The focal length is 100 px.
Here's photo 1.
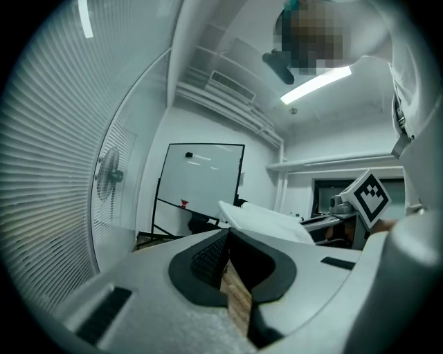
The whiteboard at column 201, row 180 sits 1.21 meters from the camera.
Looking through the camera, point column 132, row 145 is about 0.78 meters away.
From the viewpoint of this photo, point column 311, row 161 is 1.69 meters away.
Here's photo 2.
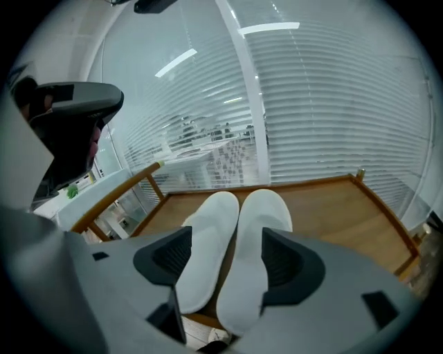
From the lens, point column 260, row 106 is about 0.25 meters away.
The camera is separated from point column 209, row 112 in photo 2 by 0.33 meters.
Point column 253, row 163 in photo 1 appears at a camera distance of 2.67 meters.
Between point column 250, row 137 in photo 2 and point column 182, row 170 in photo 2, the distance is 0.35 meters.
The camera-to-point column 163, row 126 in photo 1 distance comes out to 1.68 meters.
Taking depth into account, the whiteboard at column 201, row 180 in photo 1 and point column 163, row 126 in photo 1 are 1.41 meters apart.
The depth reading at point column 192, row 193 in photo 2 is 0.33 meters.
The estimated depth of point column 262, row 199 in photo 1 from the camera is 2.76 meters.
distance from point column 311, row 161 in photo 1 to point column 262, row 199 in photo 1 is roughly 1.57 meters
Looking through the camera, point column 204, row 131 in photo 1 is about 2.09 meters away.
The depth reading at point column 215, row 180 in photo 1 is 1.16 meters.
